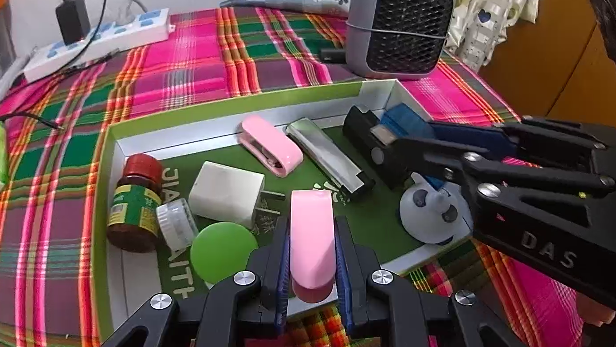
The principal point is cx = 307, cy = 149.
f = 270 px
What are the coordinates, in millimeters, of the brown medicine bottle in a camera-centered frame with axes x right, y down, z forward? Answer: (-94, 26, 127)
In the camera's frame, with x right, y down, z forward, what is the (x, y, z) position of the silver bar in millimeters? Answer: (13, 0, 193)
